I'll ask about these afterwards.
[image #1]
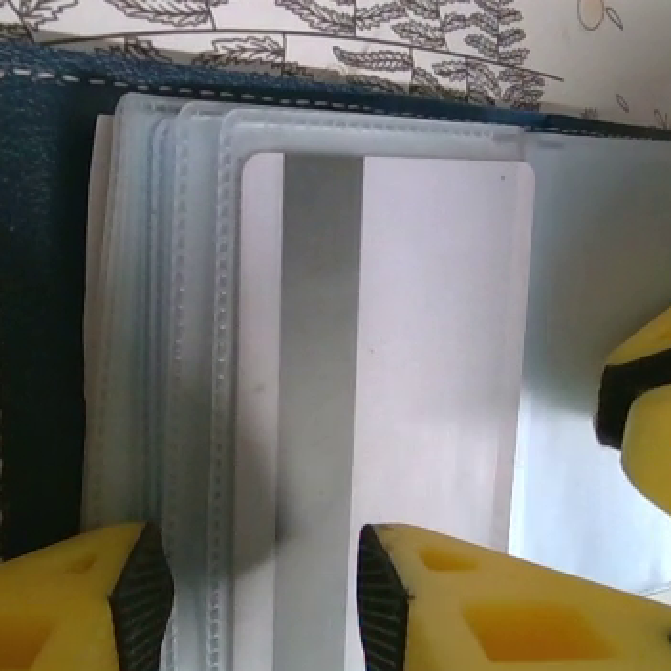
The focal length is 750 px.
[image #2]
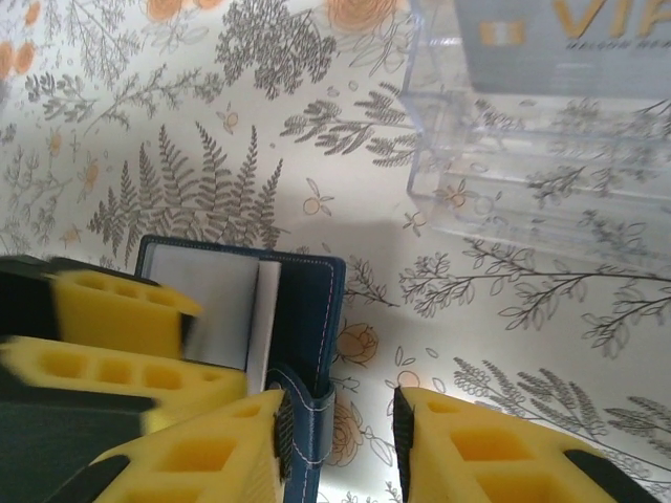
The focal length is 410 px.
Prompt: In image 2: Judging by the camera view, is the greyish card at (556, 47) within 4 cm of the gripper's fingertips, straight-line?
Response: No

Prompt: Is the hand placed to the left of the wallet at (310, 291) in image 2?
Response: No

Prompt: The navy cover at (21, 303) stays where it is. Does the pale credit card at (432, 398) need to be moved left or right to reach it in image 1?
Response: Left

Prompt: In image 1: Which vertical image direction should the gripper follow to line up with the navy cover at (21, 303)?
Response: Up

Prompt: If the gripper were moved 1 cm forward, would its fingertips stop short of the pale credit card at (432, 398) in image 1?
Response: Yes

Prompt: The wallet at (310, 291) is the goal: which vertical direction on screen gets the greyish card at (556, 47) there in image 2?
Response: Down

